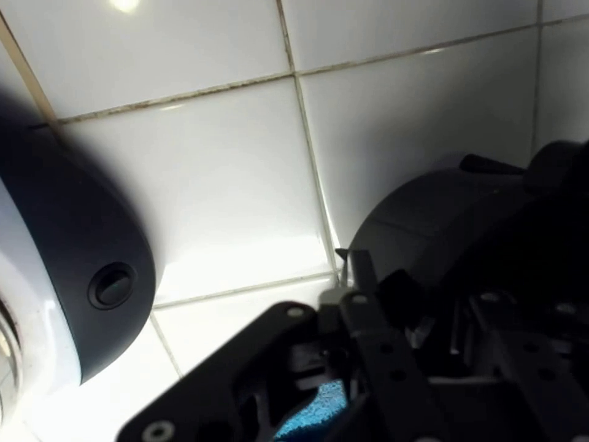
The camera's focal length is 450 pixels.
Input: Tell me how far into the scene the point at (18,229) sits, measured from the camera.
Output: roughly 19.0 cm
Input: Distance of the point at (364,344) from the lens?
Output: roughly 9.8 cm
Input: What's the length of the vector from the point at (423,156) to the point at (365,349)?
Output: roughly 15.3 cm
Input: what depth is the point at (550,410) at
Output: roughly 7.5 cm
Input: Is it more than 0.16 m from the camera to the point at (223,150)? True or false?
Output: true
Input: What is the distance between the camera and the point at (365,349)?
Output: roughly 9.6 cm
